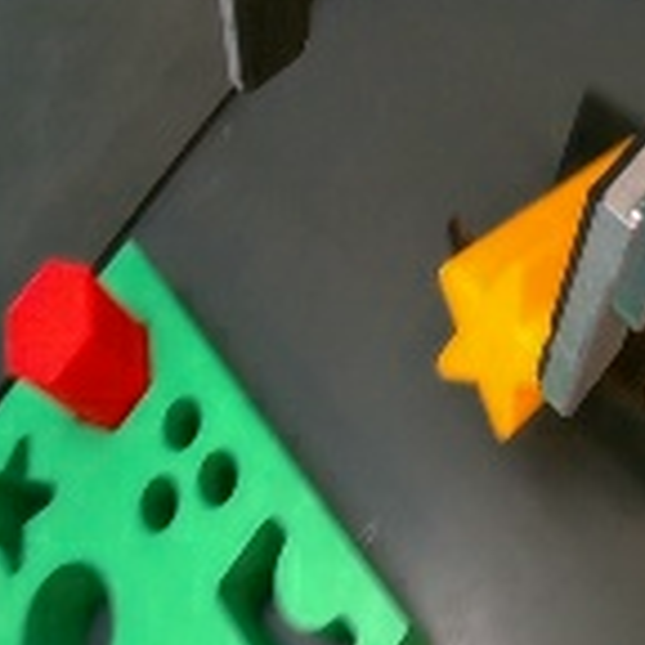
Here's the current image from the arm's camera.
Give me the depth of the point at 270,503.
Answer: Its depth is about 32.9 centimetres.
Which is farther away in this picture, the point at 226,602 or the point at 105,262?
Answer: The point at 105,262, it's more distant.
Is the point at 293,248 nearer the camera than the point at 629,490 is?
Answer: no
